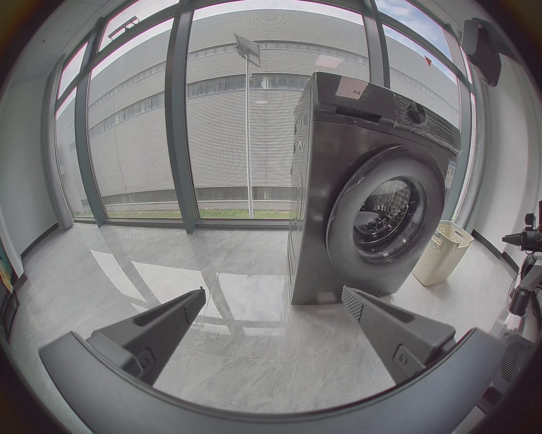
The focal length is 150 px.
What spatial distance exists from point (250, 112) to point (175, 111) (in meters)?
0.530

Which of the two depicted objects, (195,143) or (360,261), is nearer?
(360,261)

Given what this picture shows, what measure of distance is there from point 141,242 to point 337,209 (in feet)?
4.726

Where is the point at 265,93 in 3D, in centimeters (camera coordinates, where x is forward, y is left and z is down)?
(83.2, 3.3, -84.2)

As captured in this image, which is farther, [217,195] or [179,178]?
[217,195]

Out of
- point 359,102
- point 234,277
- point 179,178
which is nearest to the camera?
point 359,102

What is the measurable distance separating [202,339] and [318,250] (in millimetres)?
583

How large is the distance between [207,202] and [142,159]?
0.747m

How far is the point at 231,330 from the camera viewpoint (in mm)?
501

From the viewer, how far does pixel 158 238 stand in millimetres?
1061

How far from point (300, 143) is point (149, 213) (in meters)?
1.584

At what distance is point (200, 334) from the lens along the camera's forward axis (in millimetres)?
467

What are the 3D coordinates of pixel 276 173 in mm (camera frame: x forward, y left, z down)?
(1097, -50, -321)

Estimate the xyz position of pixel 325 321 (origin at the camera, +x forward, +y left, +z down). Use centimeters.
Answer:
(53.3, -24.1, 46.5)

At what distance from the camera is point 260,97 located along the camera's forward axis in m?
0.842

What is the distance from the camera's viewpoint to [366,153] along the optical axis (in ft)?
1.006

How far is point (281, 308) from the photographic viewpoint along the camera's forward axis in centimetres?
60.6

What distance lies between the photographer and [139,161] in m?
1.003

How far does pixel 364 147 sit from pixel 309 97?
181 millimetres

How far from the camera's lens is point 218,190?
1158mm

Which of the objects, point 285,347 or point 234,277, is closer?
point 285,347

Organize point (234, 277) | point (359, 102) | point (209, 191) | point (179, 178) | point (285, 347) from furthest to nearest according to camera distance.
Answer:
point (209, 191) > point (179, 178) > point (234, 277) > point (285, 347) > point (359, 102)

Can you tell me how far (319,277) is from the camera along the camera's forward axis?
0.508 metres
